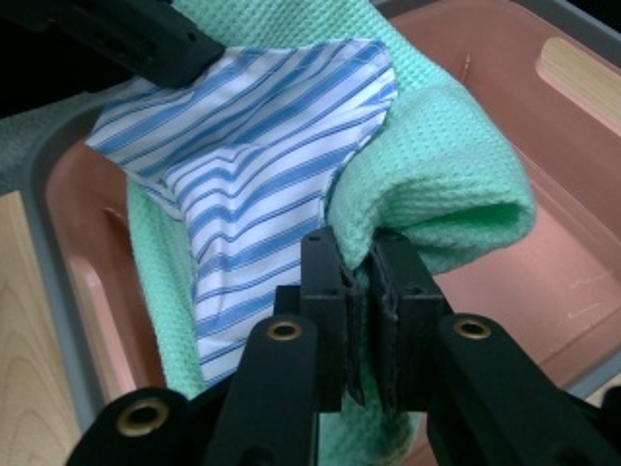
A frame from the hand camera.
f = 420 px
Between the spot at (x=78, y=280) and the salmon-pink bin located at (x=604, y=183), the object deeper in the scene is the salmon-pink bin located at (x=604, y=183).
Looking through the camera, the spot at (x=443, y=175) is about 3.6 inches away.
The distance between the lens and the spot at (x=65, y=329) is 5.1 inches.
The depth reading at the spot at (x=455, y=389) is 2.5 inches.
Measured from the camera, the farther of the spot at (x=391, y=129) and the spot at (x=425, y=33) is the spot at (x=425, y=33).
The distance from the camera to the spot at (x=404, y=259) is 3.4 inches.
